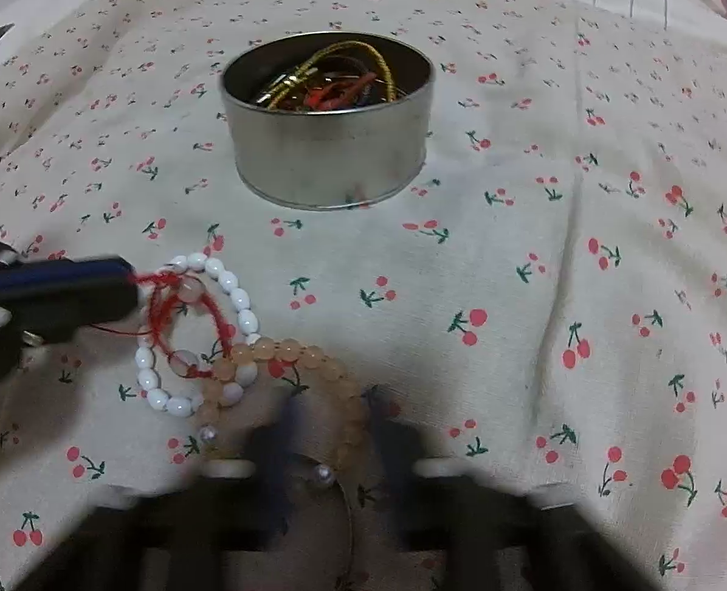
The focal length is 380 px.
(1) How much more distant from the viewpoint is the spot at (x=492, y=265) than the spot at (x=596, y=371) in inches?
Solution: 1.0 inches
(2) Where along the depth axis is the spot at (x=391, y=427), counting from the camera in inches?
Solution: 3.9 inches
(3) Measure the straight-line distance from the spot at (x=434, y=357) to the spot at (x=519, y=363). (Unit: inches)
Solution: 1.2 inches
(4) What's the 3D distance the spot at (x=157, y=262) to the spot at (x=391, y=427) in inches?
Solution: 5.1 inches
